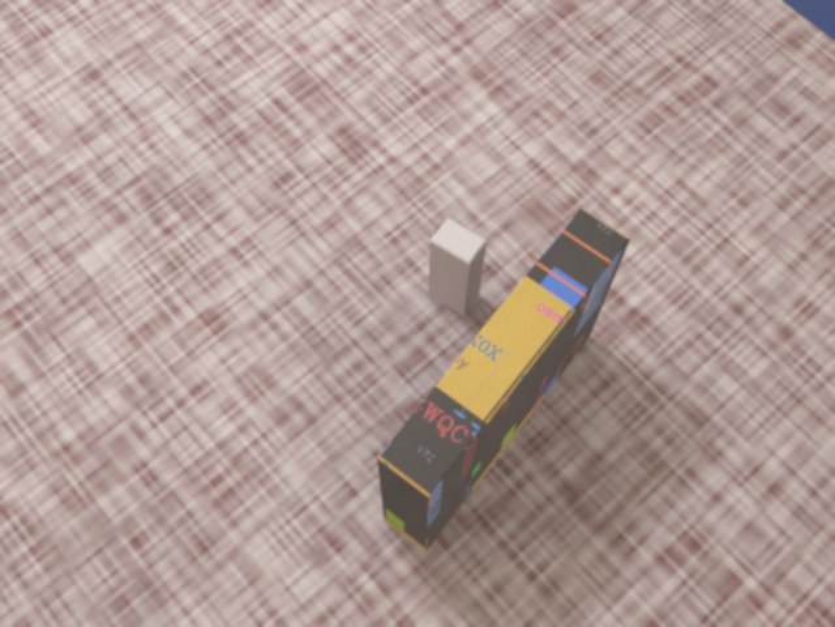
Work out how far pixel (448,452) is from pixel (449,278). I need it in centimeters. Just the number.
12

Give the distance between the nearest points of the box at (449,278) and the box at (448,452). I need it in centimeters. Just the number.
3

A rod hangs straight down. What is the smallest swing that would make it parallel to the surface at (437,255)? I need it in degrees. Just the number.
0

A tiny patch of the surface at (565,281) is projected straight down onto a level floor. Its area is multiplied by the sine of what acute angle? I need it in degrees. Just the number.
90

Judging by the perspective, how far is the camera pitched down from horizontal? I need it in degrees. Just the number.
66

